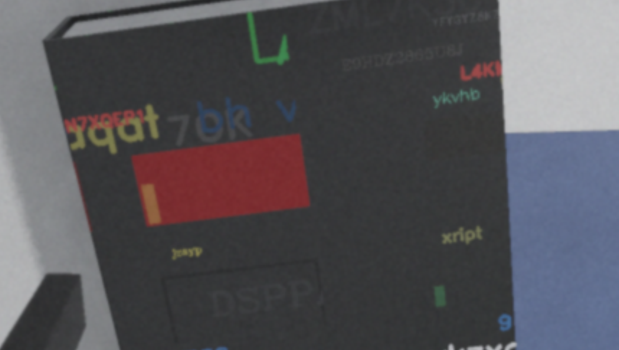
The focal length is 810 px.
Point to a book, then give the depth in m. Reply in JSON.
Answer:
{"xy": [303, 212], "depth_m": 0.225}

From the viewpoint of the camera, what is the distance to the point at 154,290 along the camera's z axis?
0.234m

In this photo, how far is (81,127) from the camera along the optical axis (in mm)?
212

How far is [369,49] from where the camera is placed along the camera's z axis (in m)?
0.206

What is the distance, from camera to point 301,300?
0.237m

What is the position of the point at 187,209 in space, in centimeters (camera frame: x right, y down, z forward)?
(-3.4, 0.9, 22.4)

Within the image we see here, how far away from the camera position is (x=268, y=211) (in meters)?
0.225

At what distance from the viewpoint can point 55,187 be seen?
250 millimetres

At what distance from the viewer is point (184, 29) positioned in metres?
0.202

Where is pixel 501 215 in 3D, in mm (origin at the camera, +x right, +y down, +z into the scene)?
(53, 11, 228)

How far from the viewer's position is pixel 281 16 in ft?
0.661
